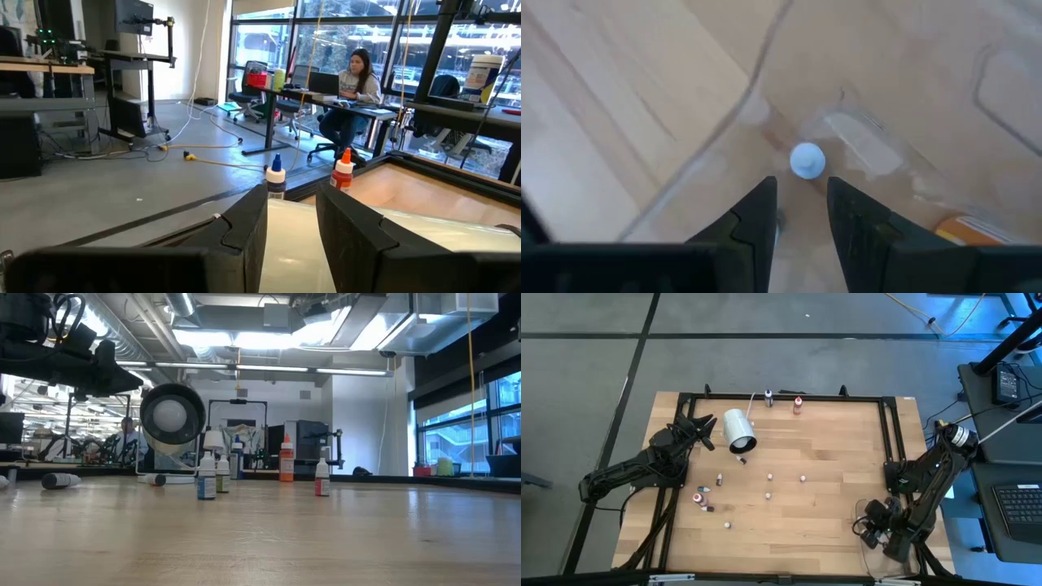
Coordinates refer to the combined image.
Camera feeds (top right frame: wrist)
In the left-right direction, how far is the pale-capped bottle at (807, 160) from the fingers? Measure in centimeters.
Right by 0.6 cm
